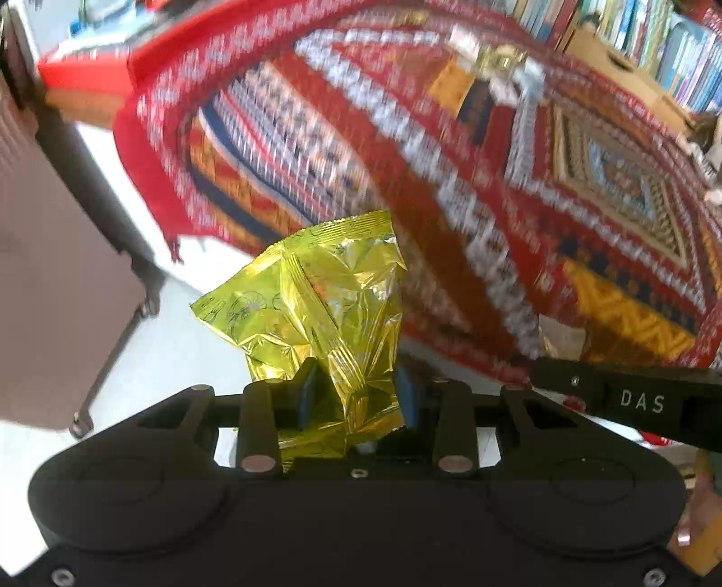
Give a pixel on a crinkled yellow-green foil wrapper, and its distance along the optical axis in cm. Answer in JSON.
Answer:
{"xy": [315, 297], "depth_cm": 16.2}

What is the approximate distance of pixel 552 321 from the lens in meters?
0.263

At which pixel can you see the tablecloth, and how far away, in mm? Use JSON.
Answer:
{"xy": [451, 180], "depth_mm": 247}

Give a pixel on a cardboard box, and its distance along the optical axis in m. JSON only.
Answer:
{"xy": [608, 67], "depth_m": 0.448}

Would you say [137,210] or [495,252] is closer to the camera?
[495,252]

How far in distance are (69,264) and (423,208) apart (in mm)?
662

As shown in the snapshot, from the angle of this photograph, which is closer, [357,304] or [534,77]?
[357,304]

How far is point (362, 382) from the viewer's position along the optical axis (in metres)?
0.140

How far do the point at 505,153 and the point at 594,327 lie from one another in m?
0.177

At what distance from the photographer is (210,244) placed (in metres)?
0.472

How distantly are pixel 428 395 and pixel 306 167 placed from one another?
0.196 m

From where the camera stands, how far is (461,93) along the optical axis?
1.013 feet

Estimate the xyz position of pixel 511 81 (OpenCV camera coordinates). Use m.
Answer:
(0.185, -0.248, 0.325)

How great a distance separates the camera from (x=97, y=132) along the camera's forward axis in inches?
13.40

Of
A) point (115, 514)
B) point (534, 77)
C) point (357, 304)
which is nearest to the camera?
point (115, 514)

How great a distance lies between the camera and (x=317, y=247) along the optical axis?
180 millimetres

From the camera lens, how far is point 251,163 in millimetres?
248

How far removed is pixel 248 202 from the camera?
0.944ft

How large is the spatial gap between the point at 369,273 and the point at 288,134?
0.149 m

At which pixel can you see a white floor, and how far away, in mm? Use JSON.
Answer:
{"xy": [180, 339], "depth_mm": 804}

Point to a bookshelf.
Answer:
(654, 35)

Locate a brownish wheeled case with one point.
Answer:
(54,270)

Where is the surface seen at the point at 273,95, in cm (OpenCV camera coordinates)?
(-7.8, -17.3, 26.6)
